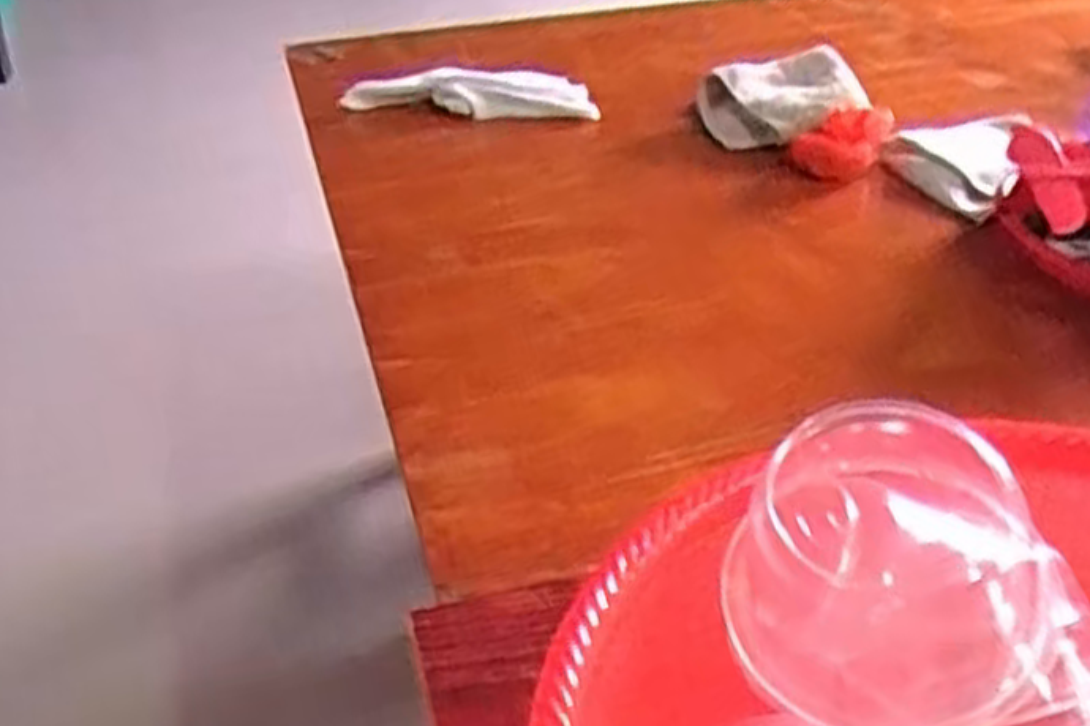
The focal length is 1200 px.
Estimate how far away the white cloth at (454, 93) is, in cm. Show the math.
Opposite edges: (340, 97), (599, 108)
Real size ~ 25.6 cm
Size in the image = sqrt((599 - 340)**2 + (108 - 97)**2) = 259 px
Distance = focal length * real size / size in the image = 1200 * 25.6 / 259 = 118.6 cm
